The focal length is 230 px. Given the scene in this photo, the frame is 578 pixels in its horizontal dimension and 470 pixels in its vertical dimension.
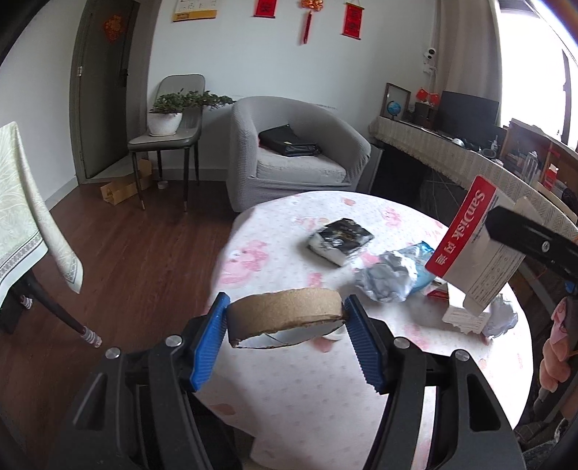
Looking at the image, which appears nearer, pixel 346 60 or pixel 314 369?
pixel 314 369

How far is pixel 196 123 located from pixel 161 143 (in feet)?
1.121

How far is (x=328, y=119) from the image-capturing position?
1265 mm

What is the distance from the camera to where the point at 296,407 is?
0.393 ft

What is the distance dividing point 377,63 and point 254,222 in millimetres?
1749

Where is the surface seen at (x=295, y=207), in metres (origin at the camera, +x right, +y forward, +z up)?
(0.011, 0.351, 0.043)

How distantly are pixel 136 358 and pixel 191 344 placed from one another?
24 millimetres

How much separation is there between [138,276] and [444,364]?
3.337ft

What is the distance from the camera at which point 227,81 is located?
123.6 centimetres

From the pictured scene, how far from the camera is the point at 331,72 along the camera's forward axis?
128.4 cm

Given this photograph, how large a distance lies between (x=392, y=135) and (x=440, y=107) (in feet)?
1.939

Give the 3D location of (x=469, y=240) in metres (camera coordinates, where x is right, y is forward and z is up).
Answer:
(0.114, 0.109, -0.003)

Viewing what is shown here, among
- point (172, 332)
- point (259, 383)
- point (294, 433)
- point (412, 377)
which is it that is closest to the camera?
point (412, 377)

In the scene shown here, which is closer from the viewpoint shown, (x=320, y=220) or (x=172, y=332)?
(x=320, y=220)

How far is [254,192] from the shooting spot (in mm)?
1057

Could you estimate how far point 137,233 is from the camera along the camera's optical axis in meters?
1.003

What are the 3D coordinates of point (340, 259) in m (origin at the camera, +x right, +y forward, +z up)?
(0.057, 0.242, -0.027)

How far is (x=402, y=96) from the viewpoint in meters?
1.386

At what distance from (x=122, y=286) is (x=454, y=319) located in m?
1.031

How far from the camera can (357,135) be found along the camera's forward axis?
1.093 metres

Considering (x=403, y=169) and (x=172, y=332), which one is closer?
(x=172, y=332)

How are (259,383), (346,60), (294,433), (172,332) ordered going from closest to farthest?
(294,433)
(259,383)
(172,332)
(346,60)

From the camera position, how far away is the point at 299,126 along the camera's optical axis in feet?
4.508
